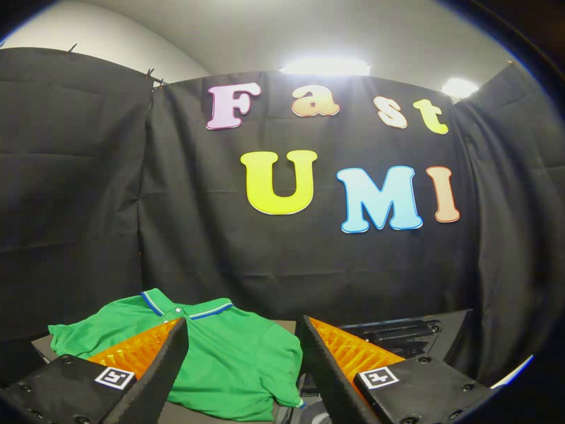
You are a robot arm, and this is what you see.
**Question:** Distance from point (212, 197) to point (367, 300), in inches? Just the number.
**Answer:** 32.3

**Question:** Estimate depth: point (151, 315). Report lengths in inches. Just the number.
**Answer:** 12.5

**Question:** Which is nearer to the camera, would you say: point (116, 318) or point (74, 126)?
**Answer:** point (116, 318)

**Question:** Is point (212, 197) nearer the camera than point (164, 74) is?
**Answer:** yes

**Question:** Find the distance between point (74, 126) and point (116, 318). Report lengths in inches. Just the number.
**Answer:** 29.4

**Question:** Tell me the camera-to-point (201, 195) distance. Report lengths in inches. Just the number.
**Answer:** 34.8

